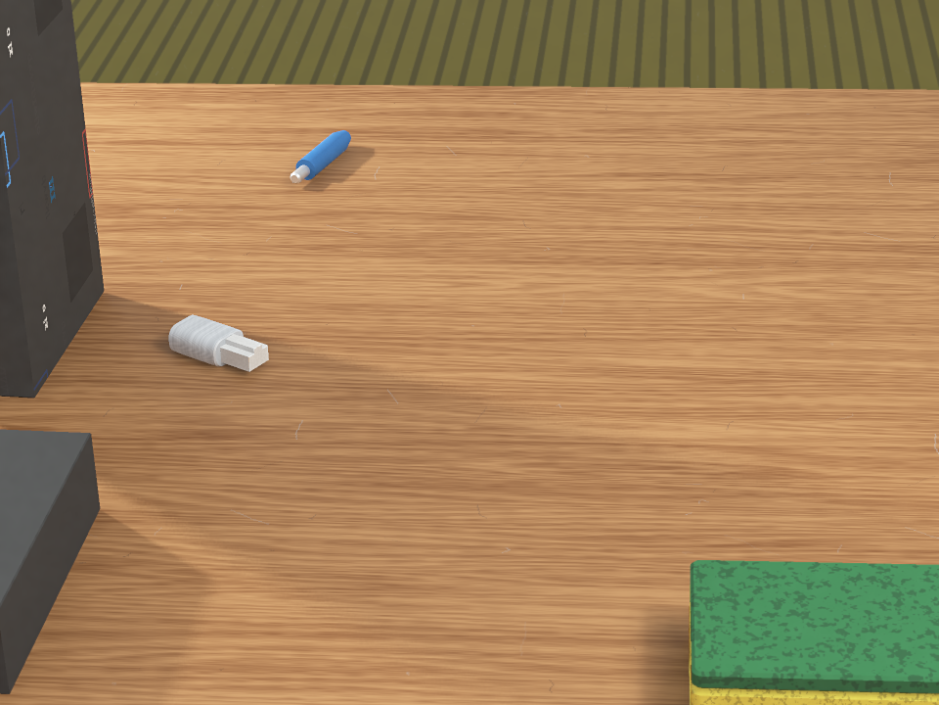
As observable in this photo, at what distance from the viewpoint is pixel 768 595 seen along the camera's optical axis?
0.710m

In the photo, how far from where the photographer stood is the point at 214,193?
3.452ft

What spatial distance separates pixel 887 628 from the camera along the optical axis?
69.4 cm

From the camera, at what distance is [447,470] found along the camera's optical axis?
833 mm

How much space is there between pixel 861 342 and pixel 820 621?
234mm

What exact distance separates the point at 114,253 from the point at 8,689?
0.316 metres

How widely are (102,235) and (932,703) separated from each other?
1.567ft

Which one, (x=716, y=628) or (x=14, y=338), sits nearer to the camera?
(x=716, y=628)

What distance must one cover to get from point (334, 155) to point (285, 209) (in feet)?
0.168

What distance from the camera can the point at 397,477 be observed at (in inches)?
32.68

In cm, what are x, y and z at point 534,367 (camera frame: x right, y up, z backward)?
(2.5, -0.6, -89.9)

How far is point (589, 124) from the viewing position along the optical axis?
1.111 meters

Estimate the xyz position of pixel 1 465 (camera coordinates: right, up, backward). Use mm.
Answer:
(-159, -38, -783)

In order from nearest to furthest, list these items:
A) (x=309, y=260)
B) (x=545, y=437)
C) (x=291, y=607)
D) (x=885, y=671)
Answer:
(x=885, y=671), (x=291, y=607), (x=545, y=437), (x=309, y=260)

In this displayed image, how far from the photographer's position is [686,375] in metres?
0.890

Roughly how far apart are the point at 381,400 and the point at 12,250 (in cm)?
14.9

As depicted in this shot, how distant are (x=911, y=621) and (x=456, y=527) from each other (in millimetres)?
174

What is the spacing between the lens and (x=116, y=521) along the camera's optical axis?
80.9 cm

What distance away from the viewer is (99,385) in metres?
0.896

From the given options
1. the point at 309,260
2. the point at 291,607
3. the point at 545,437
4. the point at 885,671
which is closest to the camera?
the point at 885,671

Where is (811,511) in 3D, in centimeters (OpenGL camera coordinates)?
(11.9, -5.5, -80.3)

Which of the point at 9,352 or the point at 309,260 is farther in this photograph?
the point at 309,260
